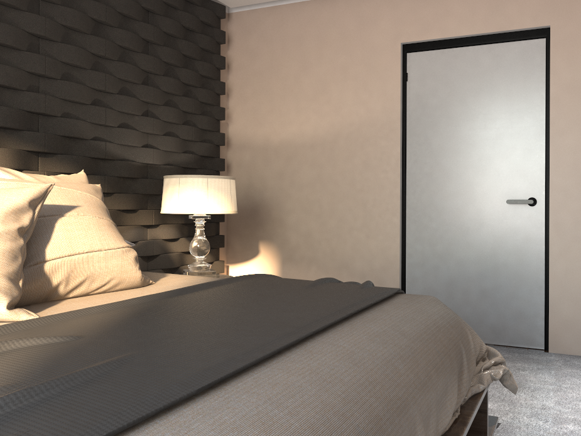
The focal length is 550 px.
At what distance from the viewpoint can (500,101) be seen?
11.7 ft

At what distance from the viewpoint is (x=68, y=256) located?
184 centimetres

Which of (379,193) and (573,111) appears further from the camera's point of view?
(379,193)

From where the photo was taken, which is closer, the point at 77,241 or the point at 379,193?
the point at 77,241

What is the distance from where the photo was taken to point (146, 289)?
6.75 feet

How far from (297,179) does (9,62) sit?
207 cm

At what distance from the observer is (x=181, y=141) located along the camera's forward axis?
3.97 meters

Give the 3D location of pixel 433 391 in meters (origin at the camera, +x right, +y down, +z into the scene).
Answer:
(0.38, 0.46, 1.45)

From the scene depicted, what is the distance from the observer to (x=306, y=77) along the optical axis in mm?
4215

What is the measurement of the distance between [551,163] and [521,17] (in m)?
0.98

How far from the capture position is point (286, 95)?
4.30m

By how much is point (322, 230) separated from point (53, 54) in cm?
210

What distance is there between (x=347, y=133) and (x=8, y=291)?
9.48 feet

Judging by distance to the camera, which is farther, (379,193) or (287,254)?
(287,254)

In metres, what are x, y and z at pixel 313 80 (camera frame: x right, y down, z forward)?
(0.18, -1.04, 4.19)

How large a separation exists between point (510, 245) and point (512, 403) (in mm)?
1293

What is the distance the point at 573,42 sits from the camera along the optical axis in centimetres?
330

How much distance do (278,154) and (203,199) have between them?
1195mm

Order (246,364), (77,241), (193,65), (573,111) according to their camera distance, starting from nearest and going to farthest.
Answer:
1. (246,364)
2. (77,241)
3. (573,111)
4. (193,65)

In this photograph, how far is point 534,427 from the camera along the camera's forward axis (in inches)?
88.7

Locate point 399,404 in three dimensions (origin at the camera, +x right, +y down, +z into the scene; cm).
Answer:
(25, 42, 124)

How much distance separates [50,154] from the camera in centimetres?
305

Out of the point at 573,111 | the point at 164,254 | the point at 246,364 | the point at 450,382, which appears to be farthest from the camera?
the point at 164,254
